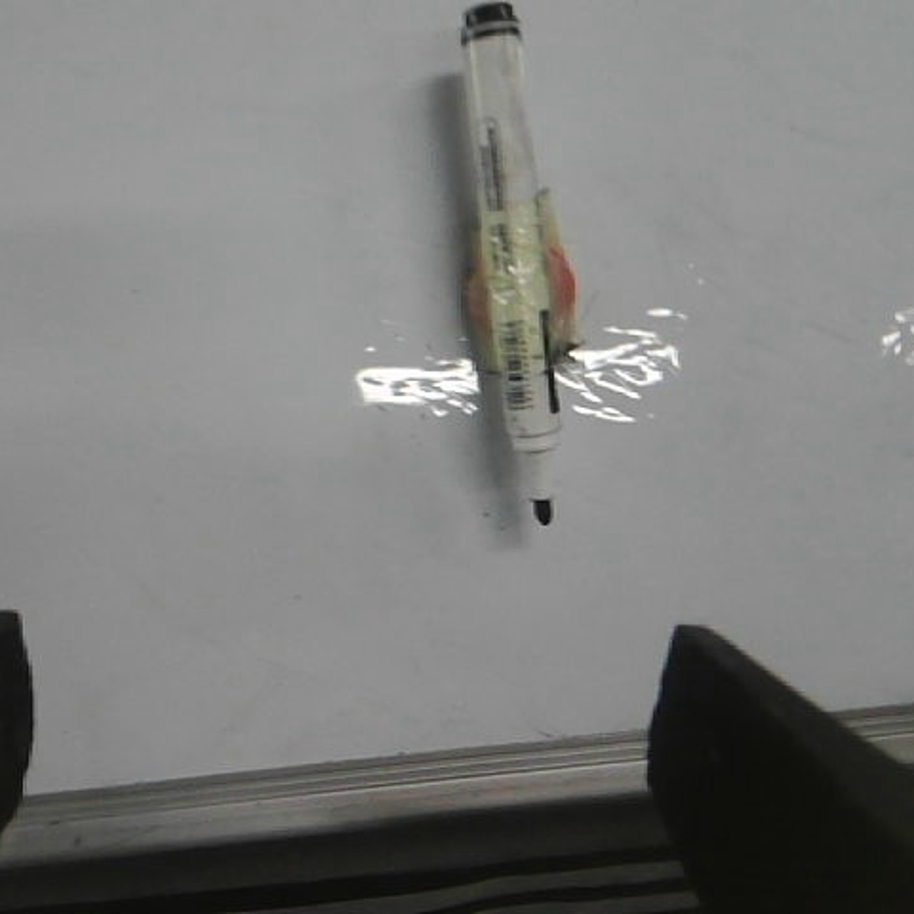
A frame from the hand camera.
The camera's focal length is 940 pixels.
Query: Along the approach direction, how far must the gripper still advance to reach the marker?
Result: 15 centimeters
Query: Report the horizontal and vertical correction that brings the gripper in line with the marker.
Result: right: 4 centimeters, then up: 4 centimeters
